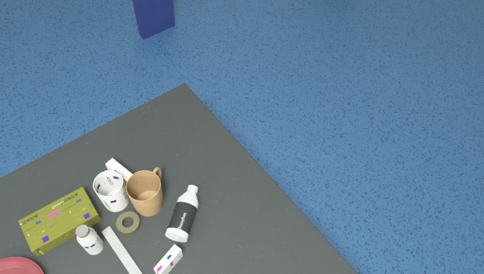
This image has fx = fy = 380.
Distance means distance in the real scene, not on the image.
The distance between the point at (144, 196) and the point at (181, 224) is 0.171 metres.
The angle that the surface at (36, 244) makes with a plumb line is 89 degrees.
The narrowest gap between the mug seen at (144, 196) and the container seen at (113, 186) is 0.011 metres.
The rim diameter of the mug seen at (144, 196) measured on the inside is 0.089 metres.
